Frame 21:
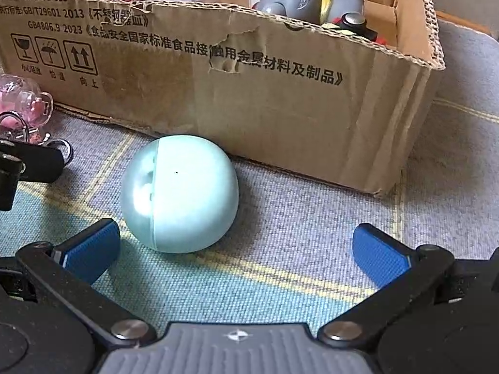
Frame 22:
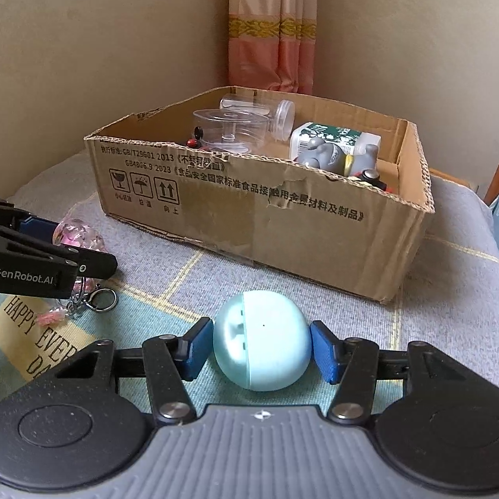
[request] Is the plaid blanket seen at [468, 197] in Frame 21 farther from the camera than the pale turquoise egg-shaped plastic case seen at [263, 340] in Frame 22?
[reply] yep
